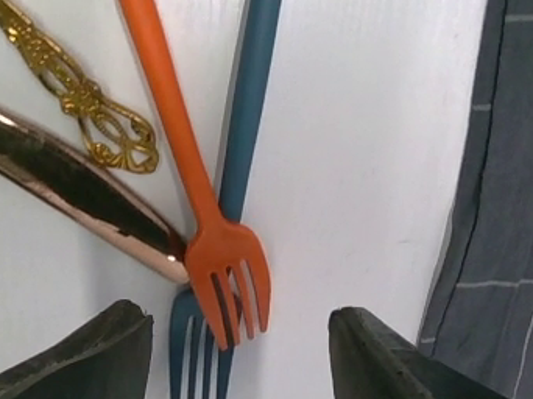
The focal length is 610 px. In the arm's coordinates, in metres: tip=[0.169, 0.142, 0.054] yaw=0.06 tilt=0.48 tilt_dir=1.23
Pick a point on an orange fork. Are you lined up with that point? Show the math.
Orange fork: pixel (226, 259)
Going straight down, the gripper lands at: (217, 254)
Gap right in the picture ≈ 0.003 m
Gap up in the picture ≈ -0.002 m
Picture right, in the arm's axes = (cos(yaw), sin(yaw)) = (cos(0.06), sin(0.06)) = (0.998, 0.060)
Picture up, in the arm's axes = (-sin(yaw), cos(yaw)) = (-0.060, 0.998)
Move = gap right * picture right + gap up * picture up = 0.003 * (0.998, 0.060) + (-0.002) * (-0.060, 0.998) = (0.003, -0.002) m
New position = tip + move = (0.169, 0.142) + (0.003, -0.002) = (0.172, 0.140) m
Length of the move = sqrt(0.003^2 + (-0.002)^2) = 0.004 m
Lined up (within 0.02 m)? 0.004 < 0.02, so yes
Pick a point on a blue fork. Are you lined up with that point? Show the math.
Blue fork: pixel (257, 36)
Going straight down, the gripper lands at: (217, 254)
Gap right in the picture ≈ 0.013 m
Gap up in the picture ≈ 0.059 m
Picture right, in the arm's axes = (cos(yaw), sin(yaw)) = (cos(0.06), sin(0.06)) = (0.998, 0.060)
Picture up, in the arm's axes = (-sin(yaw), cos(yaw)) = (-0.060, 0.998)
Move = gap right * picture right + gap up * picture up = 0.013 * (0.998, 0.060) + 0.059 * (-0.060, 0.998) = (0.009, 0.060) m
New position = tip + move = (0.169, 0.142) + (0.009, 0.060) = (0.178, 0.202) m
Length of the move = sqrt(0.009^2 + 0.060^2) = 0.061 m
Lined up (within 0.02 m)? 0.061 >= 0.02, so no
